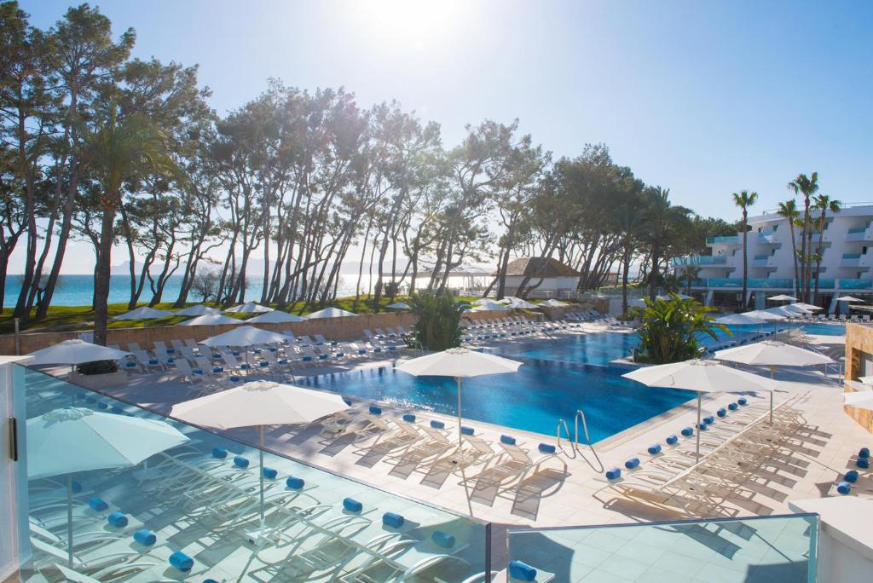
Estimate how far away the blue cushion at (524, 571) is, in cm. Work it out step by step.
Opposite edges: (508, 566), (536, 575)
Real span ≈ 17.4 cm
Apparent span = √((536 - 508)² + (575 - 566)²) = 29 px
Focal length ≈ 560 px
Distance from the camera = focal length · real span / apparent span = 560 · 17.4 / 29 = 336.0 cm
